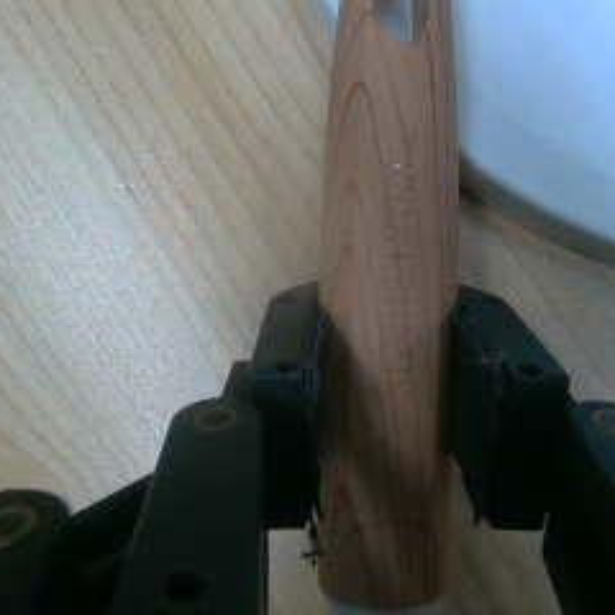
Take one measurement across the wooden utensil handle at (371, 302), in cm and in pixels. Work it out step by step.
Real span ≈ 2.1 cm
Opposite edges: (322, 301), (450, 306)
Apparent span = √((450 − 322)² + (306 − 301)²) = 128 px
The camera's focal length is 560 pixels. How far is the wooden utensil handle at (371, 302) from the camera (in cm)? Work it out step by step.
Distance = focal length × real span / apparent span = 560 × 2.1 / 128 = 9.2 cm
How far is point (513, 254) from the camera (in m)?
0.119
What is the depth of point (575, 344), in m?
0.118
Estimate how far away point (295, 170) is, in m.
0.120
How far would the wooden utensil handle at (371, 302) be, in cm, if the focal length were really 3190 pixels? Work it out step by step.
Distance = focal length × real span / apparent span = 3190 × 2.1 / 128 = 52.3 cm
